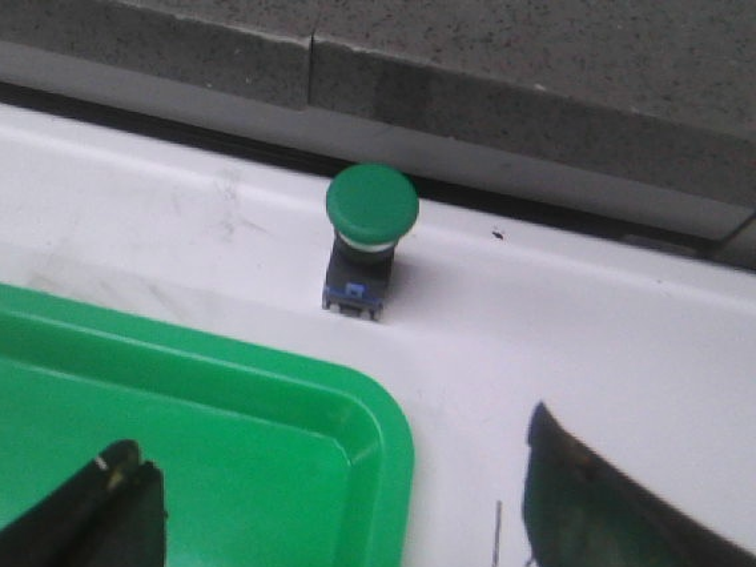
Verify: TCP axis passes within 2.8 centimetres of the green button seen at (370,240). Return a boolean.

true

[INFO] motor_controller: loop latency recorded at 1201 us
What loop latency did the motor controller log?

The logged loop latency was 1201 us.

How far ahead of your fingertips is the green button seen at (370,240), counting only the way the gripper faces? (Unit: centimeters) A rough figure will do. Don't use digits.

fifteen centimetres

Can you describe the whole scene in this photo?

A green tray sits at the lower left on a white surface, with a small dark component topped by a round green cap standing behind it. A speckled grey ledge runs across the top of the view. Two dark, blurred gripper fingers reach in from the bottom edge.

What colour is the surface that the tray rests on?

White

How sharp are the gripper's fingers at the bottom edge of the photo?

They are blurry and out of focus.

